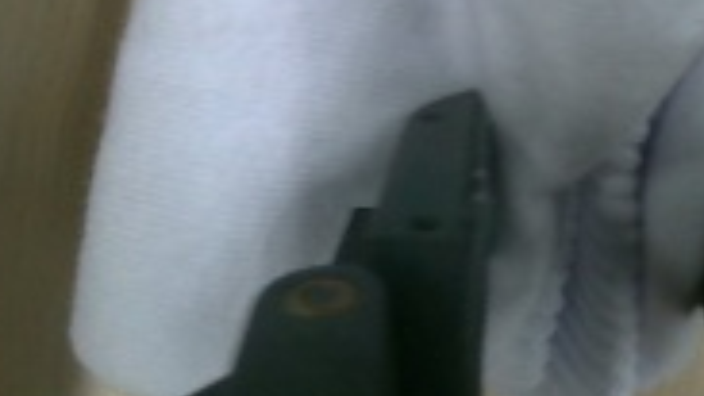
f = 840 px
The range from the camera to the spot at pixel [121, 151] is 9.9 cm.
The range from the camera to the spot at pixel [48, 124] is 13.1 cm.
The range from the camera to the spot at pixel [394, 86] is 10.0 cm.
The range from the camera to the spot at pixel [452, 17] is 9.8 cm.
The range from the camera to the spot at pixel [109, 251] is 10.1 cm.
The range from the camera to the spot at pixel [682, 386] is 12.7 cm.
